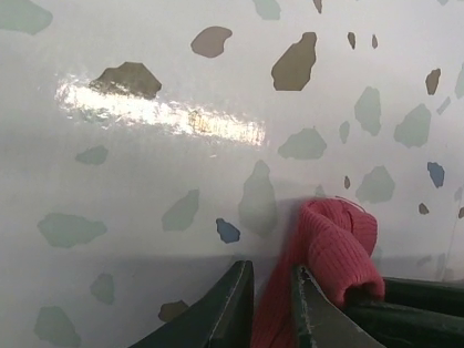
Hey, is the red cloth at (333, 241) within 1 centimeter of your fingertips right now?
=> no
